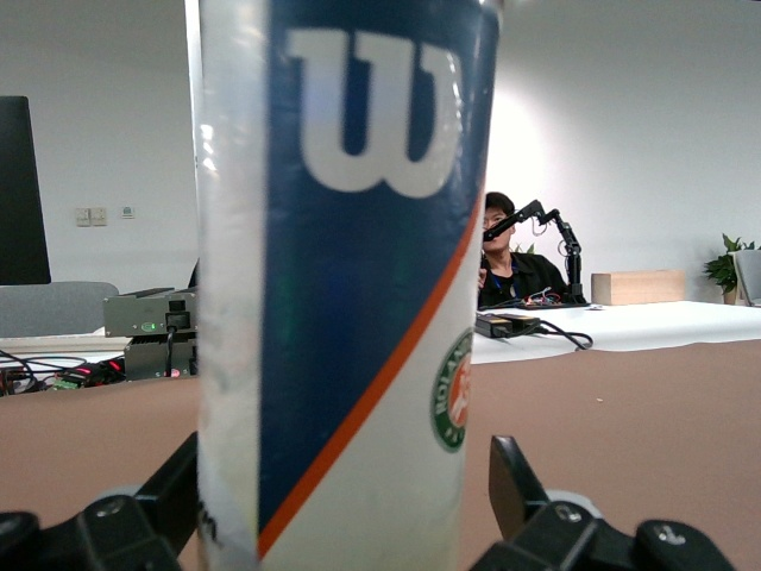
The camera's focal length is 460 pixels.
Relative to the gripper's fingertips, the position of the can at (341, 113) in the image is higher.
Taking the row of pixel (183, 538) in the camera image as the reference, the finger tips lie above it.
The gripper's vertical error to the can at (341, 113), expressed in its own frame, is 4.0 inches up.
